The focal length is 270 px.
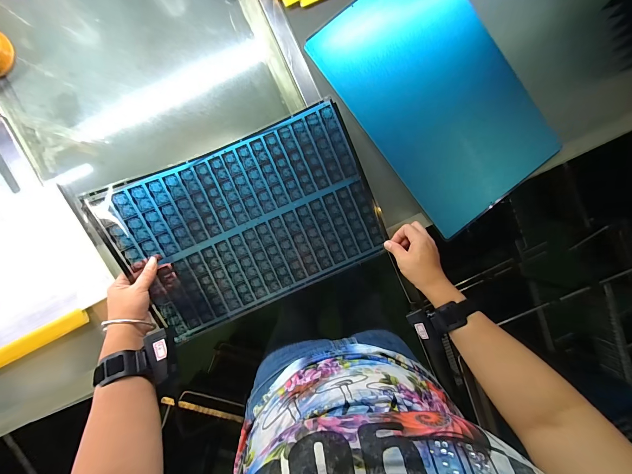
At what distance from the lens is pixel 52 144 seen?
1.517ft

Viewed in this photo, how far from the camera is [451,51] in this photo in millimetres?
488

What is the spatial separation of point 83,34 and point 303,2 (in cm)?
37.4

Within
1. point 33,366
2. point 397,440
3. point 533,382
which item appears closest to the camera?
point 397,440

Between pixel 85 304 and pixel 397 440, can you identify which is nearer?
pixel 397 440

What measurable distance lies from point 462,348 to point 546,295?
1.04 m

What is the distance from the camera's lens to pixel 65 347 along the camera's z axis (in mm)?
473

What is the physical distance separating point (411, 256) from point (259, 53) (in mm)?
435

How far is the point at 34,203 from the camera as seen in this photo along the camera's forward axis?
0.46 metres

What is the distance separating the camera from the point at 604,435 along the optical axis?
0.26 metres

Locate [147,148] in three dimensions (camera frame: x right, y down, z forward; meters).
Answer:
(-0.293, -0.153, 0.471)

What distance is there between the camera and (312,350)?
45.9 centimetres

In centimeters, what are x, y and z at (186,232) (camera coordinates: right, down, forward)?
(-22.8, -0.8, 47.8)

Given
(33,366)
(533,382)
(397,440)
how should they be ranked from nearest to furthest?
(397,440) < (533,382) < (33,366)

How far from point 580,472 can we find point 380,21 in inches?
25.34

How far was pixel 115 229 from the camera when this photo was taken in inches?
16.63

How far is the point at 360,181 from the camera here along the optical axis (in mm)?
493

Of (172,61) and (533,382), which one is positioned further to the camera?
(172,61)

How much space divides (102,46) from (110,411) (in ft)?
1.84

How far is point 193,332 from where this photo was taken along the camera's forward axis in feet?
1.62

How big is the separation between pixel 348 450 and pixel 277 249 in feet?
1.13

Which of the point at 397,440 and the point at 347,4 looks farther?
the point at 347,4

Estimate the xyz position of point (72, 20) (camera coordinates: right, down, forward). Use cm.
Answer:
(-40.7, -36.1, 45.4)
